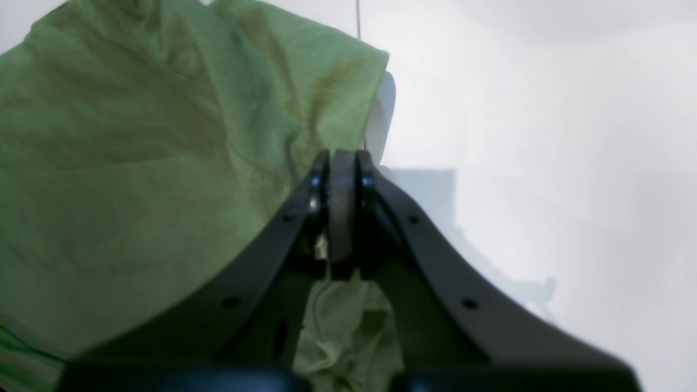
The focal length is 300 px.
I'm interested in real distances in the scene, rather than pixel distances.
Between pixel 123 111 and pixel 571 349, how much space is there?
0.757ft

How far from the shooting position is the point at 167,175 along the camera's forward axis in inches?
7.23

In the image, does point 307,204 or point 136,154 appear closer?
point 307,204

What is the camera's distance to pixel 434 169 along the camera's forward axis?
178 mm

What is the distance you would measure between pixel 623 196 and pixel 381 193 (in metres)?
0.157

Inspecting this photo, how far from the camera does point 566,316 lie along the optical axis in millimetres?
182

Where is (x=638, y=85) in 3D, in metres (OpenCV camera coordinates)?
(0.148, -0.057, 0.151)

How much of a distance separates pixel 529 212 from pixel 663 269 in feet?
0.264

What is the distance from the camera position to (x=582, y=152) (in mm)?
162

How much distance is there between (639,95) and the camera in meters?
0.152

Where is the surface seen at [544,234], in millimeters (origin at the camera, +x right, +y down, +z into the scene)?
(114, 22, 175)

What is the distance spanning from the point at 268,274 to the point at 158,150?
16.2 cm

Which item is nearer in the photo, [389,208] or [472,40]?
[389,208]

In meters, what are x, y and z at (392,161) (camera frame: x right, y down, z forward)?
(0.026, -0.021, 0.182)

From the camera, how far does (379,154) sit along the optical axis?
7.15 inches

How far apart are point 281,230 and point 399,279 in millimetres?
35

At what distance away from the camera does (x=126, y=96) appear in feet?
0.585

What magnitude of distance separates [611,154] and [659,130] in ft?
0.080

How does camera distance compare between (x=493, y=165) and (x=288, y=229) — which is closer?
(x=288, y=229)

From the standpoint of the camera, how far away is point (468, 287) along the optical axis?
62 millimetres

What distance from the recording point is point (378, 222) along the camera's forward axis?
8.9cm
